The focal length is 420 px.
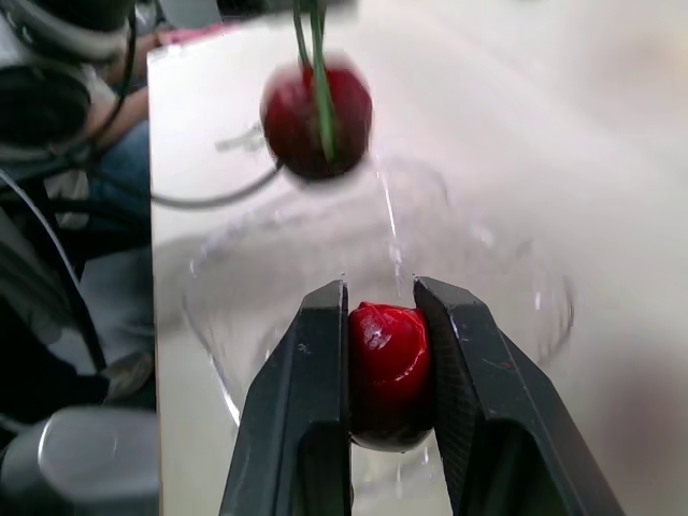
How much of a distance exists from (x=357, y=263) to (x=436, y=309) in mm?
214

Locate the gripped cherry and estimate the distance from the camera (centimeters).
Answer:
(389,371), 7.5 centimeters

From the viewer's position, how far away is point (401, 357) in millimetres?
76

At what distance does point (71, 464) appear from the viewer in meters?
0.321

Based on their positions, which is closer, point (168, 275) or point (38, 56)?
point (38, 56)

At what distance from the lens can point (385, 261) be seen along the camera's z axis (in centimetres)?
29.3

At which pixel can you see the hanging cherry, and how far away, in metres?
(318, 119), 0.093 metres

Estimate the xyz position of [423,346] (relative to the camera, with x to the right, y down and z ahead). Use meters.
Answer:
(0.014, 0.016, 0.078)

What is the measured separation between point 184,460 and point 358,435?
0.195 meters

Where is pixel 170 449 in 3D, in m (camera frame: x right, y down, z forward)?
(-0.100, 0.109, 0.238)

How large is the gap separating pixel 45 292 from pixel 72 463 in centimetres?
77.7

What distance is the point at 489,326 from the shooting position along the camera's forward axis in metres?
0.074

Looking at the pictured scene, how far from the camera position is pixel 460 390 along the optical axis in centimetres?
6.4

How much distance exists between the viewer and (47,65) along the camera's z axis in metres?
0.237

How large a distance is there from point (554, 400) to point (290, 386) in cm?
3.9

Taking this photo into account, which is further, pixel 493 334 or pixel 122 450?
pixel 122 450

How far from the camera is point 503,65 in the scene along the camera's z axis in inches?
17.16

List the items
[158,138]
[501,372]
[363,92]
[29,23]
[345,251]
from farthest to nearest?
[158,138] > [345,251] > [29,23] > [363,92] > [501,372]

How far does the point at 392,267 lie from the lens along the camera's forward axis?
289 mm
